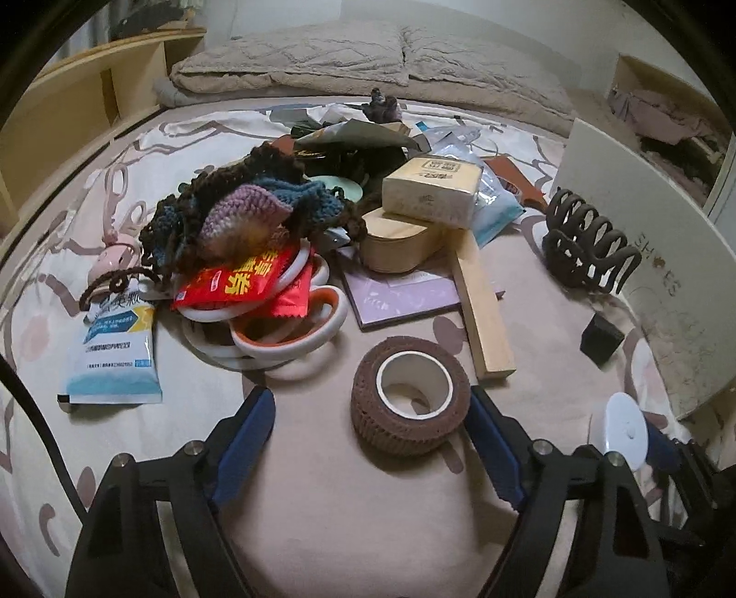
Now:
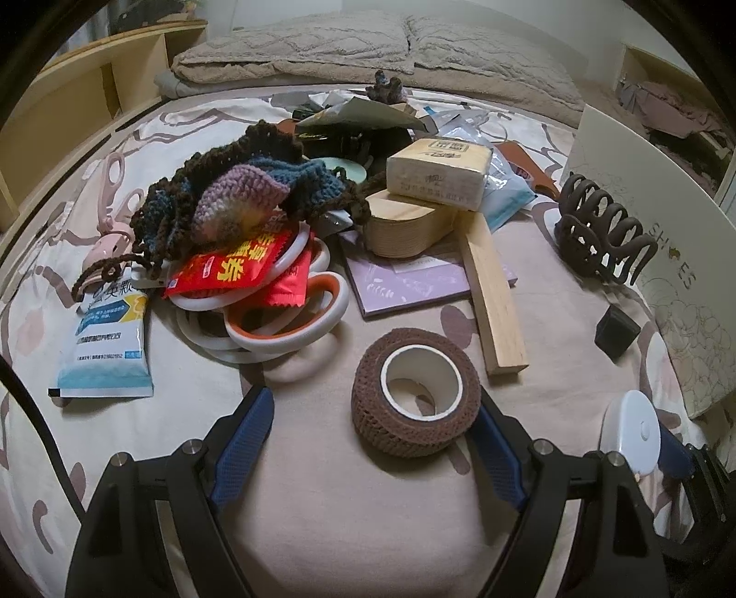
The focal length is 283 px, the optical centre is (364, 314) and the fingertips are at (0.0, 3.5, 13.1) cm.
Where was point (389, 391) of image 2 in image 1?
[385, 393]
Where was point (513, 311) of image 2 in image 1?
[501, 321]
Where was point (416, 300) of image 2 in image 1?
[410, 312]
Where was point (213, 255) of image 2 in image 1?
[219, 269]
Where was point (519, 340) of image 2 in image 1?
[506, 347]
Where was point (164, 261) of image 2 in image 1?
[173, 275]
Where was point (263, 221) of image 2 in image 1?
[267, 238]
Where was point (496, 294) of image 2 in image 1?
[484, 305]
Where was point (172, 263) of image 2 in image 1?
[179, 276]
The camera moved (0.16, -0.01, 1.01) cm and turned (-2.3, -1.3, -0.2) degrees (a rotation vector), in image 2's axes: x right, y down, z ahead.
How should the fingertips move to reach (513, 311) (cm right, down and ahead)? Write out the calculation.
Match in image 1: (501, 321)
Lens distortion: too large to triangulate
Depth by eye ≈ 12.0 cm
Right of the camera ≈ 7.0 cm
Down from the camera ≈ -0.2 cm
Offset = (right, down, depth) - fingertips = (7.0, -0.2, 12.0) - (0.0, 3.5, 13.1) = (7.0, -3.7, -1.1) cm
Between the fingers? no
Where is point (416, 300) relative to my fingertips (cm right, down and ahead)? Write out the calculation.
Match in image 1: (410, 312)
Lens distortion: small
Corrected for the turn = (410, 312) rotated by (2.3, 1.3, 0.2) degrees = (417, 301)
Disparity in x = 417 - 416 = 1 px, too small to triangulate
Depth by eye ≈ 13.5 cm
Right of the camera = (x - centre x) * depth / focal length = (416 - 364) * 13.5 / 283 = 2.5 cm
Down from the camera = (y - centre y) * depth / focal length = (300 - 314) * 13.5 / 283 = -0.7 cm
Offset = (right, down, depth) - fingertips = (2.5, -0.7, 13.5) - (0.0, 3.5, 13.1) = (2.5, -4.2, 0.4) cm
Between the fingers? no
